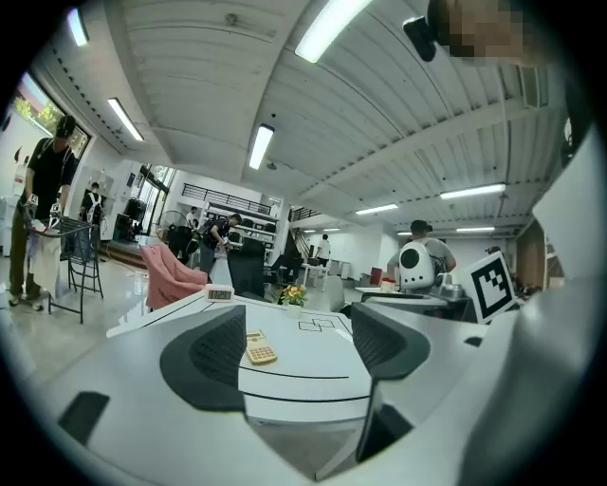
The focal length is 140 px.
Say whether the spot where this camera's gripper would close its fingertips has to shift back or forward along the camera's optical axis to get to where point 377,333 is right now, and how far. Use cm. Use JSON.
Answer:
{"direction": "back", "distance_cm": 4.9}

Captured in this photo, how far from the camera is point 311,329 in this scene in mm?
541

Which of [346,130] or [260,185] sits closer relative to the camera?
[346,130]

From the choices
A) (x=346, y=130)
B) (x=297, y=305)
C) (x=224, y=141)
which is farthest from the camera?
(x=224, y=141)

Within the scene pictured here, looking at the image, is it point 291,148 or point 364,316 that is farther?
point 291,148

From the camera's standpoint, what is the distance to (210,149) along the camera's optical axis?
244.0 centimetres

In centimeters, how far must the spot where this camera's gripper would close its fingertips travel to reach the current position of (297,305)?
57.7

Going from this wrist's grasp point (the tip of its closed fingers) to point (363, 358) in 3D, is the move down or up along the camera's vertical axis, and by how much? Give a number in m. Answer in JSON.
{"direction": "down", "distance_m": 0.020}

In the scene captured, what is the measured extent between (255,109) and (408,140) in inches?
83.81

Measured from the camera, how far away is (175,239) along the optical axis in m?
2.282

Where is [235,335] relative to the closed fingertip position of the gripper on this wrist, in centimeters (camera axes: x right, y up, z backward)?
(-4.6, -0.3, 4.0)

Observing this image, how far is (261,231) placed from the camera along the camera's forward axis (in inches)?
144.06

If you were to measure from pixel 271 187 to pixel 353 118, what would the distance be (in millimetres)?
3024

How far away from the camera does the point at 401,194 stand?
10.120 feet

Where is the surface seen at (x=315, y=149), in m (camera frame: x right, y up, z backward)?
(0.253, 1.638, -2.341)

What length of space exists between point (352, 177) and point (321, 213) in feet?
6.873

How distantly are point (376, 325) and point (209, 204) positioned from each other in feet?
13.057

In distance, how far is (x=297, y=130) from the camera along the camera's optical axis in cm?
193.4

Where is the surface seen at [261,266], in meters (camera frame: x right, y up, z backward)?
(-0.429, -0.286, -1.483)

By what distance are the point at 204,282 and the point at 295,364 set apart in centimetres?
169.5

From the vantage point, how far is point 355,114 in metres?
1.467

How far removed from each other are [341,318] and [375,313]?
0.755m

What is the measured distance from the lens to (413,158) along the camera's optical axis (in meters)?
1.902

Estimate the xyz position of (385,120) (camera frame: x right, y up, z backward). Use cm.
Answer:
(112.3, 159.9, -141.2)

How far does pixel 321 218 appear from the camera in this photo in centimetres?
504.7

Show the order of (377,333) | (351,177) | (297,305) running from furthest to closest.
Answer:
(351,177)
(297,305)
(377,333)
